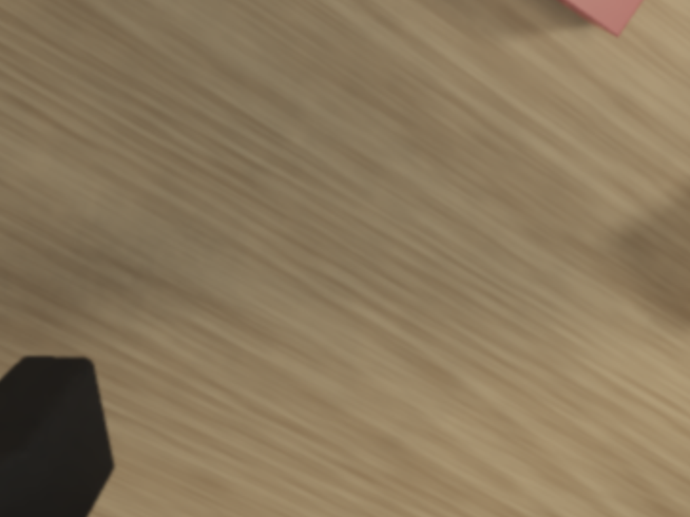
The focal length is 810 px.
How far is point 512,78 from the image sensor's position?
226 mm

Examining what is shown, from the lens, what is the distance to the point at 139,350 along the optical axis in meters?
0.266

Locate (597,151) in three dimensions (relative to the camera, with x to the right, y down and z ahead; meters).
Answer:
(0.073, -0.031, 0.232)

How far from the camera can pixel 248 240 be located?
250 mm

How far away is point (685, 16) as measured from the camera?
0.217m

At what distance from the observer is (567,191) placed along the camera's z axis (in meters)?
0.237

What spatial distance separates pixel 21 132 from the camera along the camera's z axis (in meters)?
0.243

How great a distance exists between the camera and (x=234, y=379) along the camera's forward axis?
267 mm

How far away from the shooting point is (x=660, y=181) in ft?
0.766

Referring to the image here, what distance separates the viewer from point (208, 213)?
0.812ft
